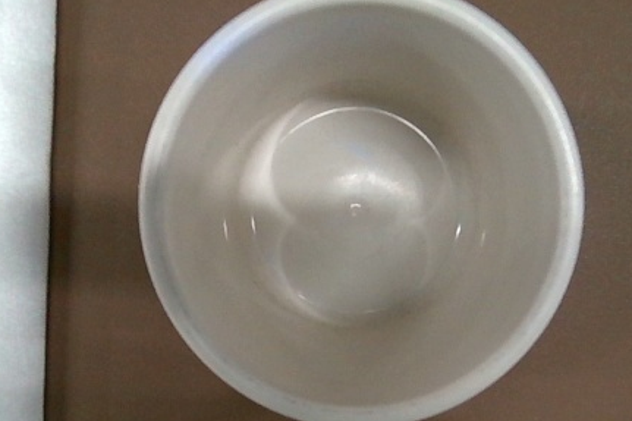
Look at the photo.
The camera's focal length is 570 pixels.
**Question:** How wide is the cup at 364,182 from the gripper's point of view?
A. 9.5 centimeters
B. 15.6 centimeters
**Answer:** A

